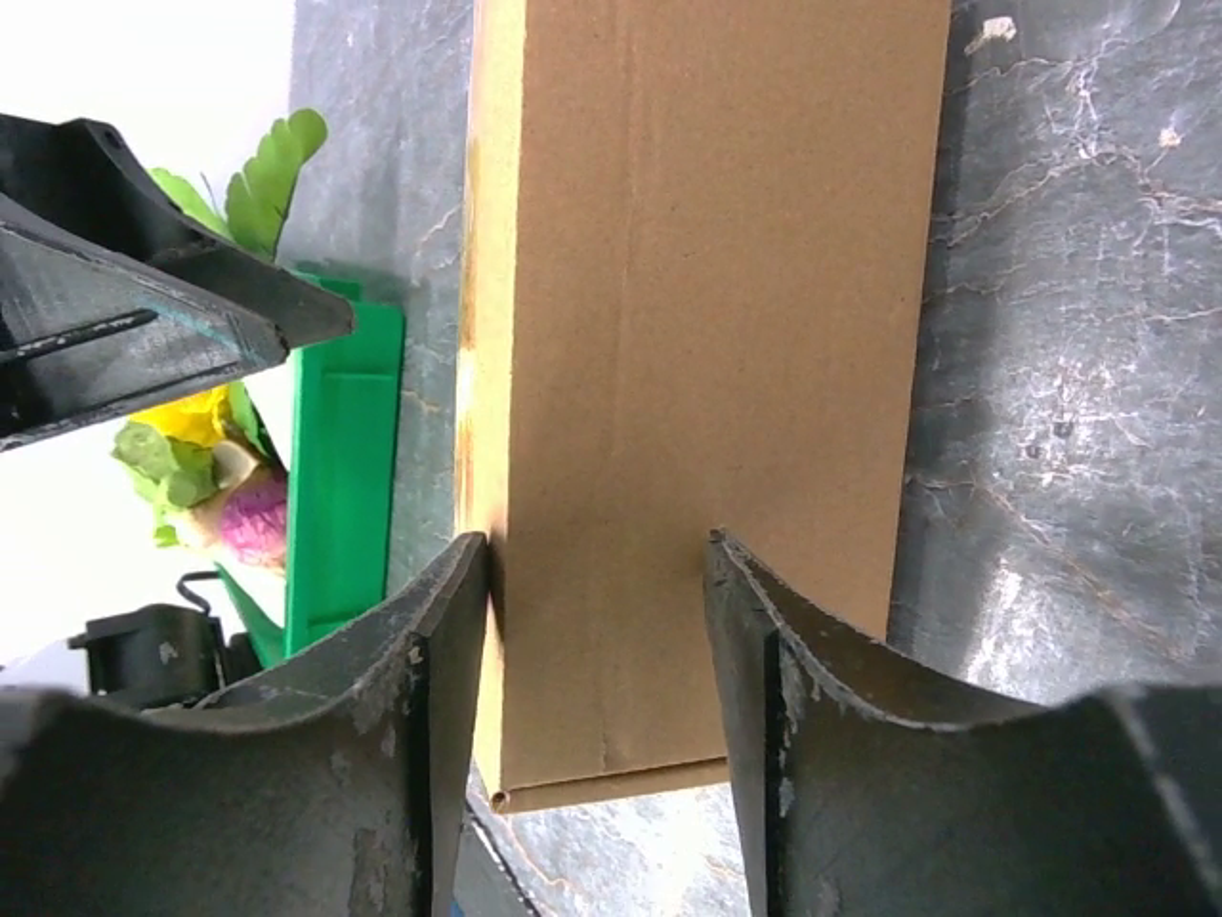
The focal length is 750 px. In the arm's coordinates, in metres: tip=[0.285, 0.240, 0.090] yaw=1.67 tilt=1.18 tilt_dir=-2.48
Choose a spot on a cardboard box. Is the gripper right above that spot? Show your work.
Cardboard box: at (701, 176)
Where the gripper would land: (596, 551)
Gap right in the image: about 0.021 m
Gap up in the image: about 0.071 m
Image right, in the arm's axes = (cos(yaw), sin(yaw)) = (cos(1.67), sin(1.67)) = (-0.099, 0.995)
Image up, in the arm's axes = (-sin(yaw), cos(yaw)) = (-0.995, -0.099)
Move = gap right * image right + gap up * image up = 0.021 * (-0.099, 0.995) + 0.071 * (-0.995, -0.099) = (-0.073, 0.014) m
Target = tip + move = (0.285, 0.240) + (-0.073, 0.014) = (0.212, 0.254) m
Length of the move = sqrt((-0.073)^2 + 0.014^2) = 0.074 m
Lined up (within 0.02 m)? 0.074 >= 0.02, so no
